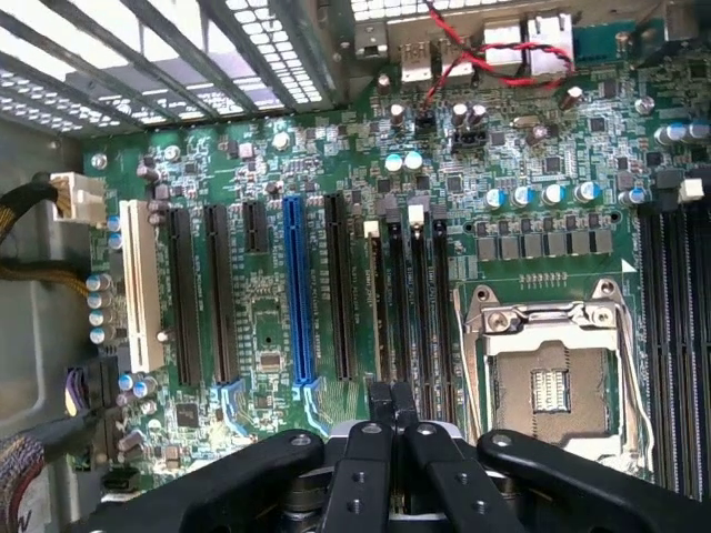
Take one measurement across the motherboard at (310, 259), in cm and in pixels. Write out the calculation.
True size ≈ 27.3 cm
Endpoints: (93, 264), (641, 252)
Size in pixels = sqrt((641 - 93)^2 + (264 - 252)^2) = 548 px
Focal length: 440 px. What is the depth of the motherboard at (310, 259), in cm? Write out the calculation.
Distance = focal length * true size / size in pixels = 440 * 27.3 / 548 = 21.9 cm
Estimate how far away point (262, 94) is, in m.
0.195
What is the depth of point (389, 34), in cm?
18.2
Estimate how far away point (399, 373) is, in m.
0.210
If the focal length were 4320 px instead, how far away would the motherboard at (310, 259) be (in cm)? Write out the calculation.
Distance = focal length * true size / size in pixels = 4320 * 27.3 / 548 = 215.2 cm
